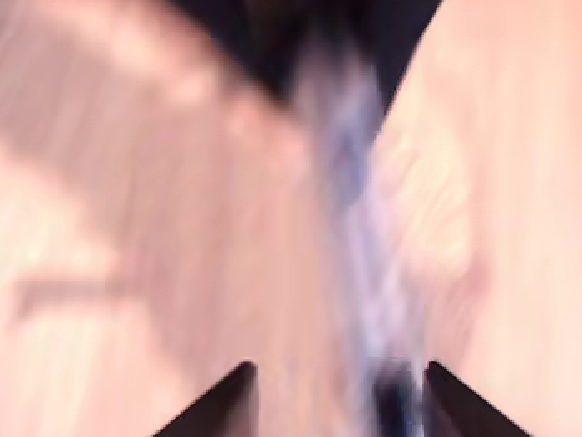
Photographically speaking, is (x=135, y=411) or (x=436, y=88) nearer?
(x=135, y=411)

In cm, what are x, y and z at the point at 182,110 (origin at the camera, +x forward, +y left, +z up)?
(32.0, 4.6, 4.5)

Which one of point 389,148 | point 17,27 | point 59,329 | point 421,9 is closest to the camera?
point 421,9

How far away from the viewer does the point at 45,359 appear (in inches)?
11.08

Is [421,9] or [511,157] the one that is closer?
[421,9]

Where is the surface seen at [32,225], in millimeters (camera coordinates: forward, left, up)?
(292, 98, -3)

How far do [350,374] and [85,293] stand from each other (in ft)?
0.36

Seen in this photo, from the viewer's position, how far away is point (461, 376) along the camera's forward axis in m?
0.33

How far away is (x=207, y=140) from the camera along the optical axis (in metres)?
0.32

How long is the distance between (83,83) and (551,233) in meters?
0.22

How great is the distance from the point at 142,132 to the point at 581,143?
0.22 m

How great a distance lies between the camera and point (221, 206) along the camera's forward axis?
31.5 centimetres

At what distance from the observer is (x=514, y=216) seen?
1.161 feet

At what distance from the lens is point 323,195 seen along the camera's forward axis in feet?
1.08

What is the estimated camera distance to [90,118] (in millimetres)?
309

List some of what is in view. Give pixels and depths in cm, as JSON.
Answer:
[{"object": "pointer", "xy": [351, 208], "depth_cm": 13.3}]

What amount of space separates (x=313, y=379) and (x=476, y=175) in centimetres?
12.6

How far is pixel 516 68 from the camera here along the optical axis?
37.6 centimetres
